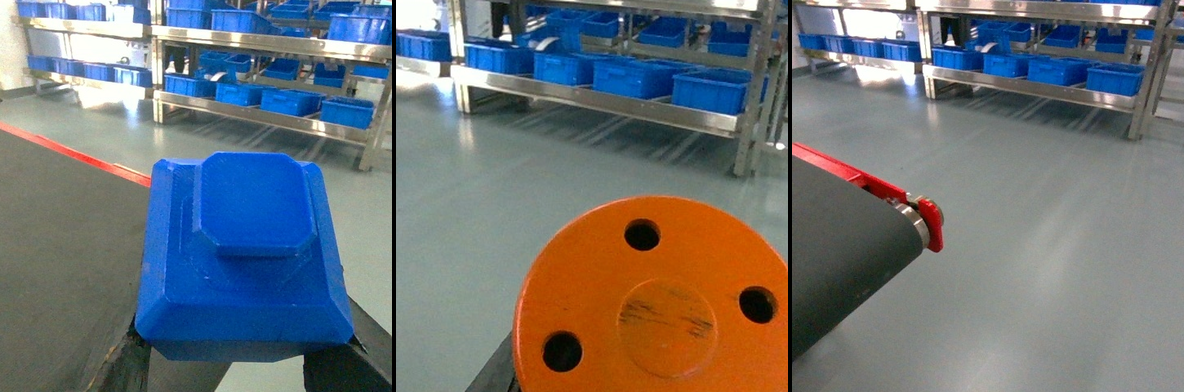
- Depth estimate for the orange cap at [668, 341], please. [centimeters] No need to be exact. Digits only.
= 7
- What distance separates the spot at pixel [728, 310] from the camera (centimeters)? No need to be exact. Digits only.
= 7
- Measure the straight-line distance from the orange cap at [668, 341] to the spot at pixel [728, 310]. [centimeters] No need to be exact. Digits only.
= 1
- Need depth of the spot at pixel [710, 285] from the camera. [centimeters] No need to be exact. Digits only.
= 7
- Is the gap between the camera and the spot at pixel [682, 261] smaller than 4 cm?
= No
